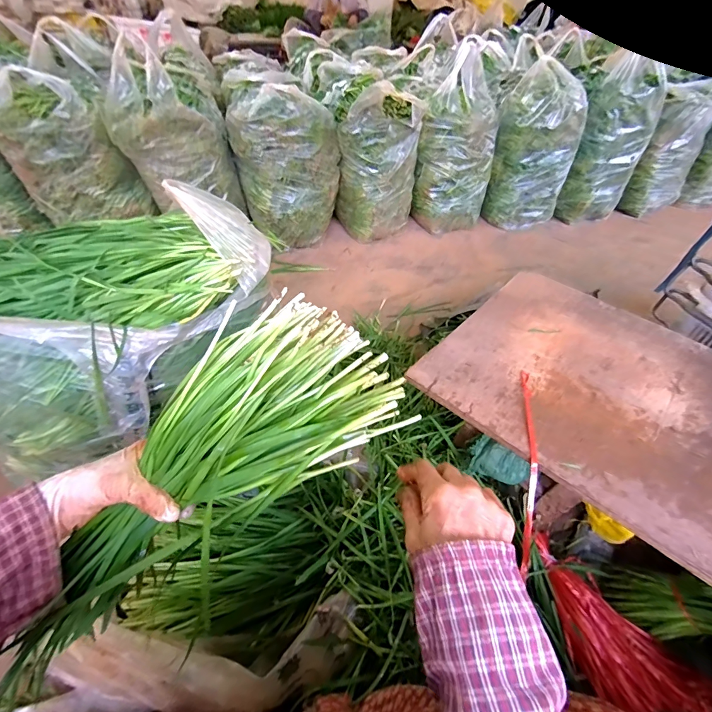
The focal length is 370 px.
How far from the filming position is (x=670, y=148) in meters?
1.534

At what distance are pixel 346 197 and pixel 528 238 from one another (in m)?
0.808

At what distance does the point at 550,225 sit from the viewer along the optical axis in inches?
65.03

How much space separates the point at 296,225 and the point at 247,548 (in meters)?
1.085

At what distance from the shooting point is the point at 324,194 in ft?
4.456

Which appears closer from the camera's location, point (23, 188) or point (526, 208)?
point (23, 188)

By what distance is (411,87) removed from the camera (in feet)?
4.547

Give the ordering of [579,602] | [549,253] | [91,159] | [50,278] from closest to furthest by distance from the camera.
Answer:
[50,278], [579,602], [91,159], [549,253]

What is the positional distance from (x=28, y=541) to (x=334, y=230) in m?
1.393

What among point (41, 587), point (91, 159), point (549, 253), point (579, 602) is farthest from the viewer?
point (549, 253)

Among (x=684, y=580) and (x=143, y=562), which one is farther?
(x=684, y=580)

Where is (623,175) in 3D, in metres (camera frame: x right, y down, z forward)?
(1.120, -0.753, 1.538)

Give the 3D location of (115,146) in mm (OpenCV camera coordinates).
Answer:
(-741, -646, 1136)

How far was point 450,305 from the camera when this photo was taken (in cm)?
124.4

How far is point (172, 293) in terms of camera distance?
1.699 feet

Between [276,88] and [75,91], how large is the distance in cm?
57.3

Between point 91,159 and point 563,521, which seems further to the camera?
point 91,159

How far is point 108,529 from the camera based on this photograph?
0.347 meters

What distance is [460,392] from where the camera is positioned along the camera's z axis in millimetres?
541

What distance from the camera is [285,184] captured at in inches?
50.22

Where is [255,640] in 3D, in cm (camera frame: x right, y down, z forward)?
(-15.5, 43.9, 56.6)

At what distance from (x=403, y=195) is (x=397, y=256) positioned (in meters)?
0.232

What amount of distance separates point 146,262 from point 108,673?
555mm
